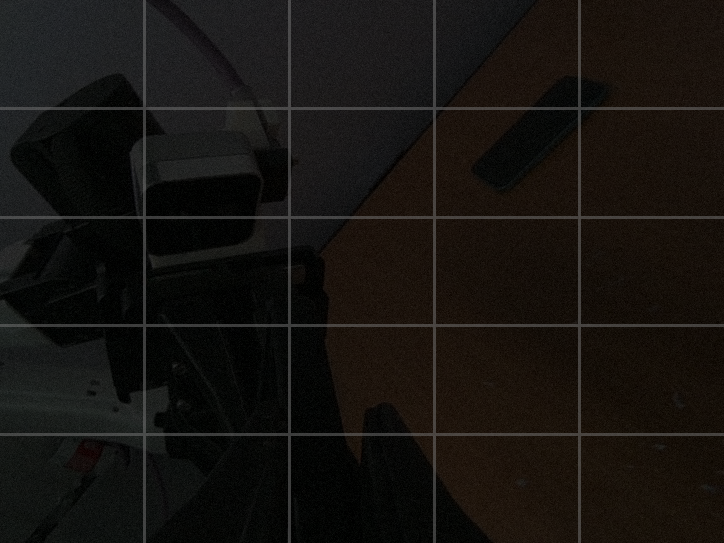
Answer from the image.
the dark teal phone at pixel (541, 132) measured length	15 cm.
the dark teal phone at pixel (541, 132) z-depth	52 cm.
